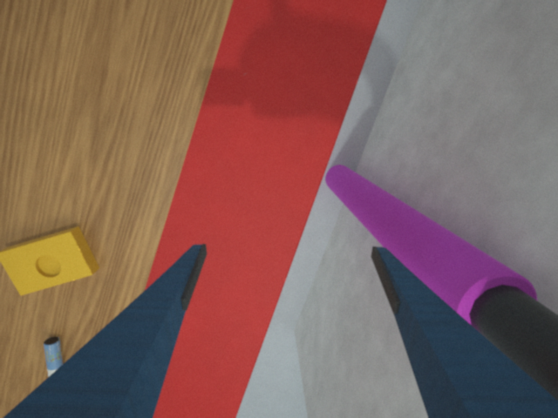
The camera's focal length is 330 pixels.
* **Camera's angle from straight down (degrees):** 17 degrees
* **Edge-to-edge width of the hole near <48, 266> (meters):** 0.024 meters
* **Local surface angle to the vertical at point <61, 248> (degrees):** 90 degrees
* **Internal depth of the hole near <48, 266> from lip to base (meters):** 0.005 meters
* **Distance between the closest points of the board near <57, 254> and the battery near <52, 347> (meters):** 0.059 meters
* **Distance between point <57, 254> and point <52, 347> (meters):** 0.110 meters
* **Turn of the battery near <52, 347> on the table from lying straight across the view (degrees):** 85 degrees
